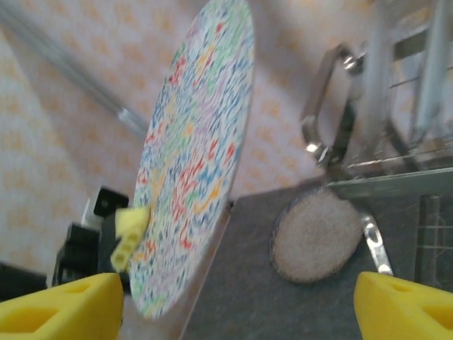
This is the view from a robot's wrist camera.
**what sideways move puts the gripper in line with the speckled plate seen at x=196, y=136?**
3.1 centimetres to the left

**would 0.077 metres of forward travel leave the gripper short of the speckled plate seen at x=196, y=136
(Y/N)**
Y

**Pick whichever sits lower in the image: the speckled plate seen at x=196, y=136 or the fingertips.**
the fingertips

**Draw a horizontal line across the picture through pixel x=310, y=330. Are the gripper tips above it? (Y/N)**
Y

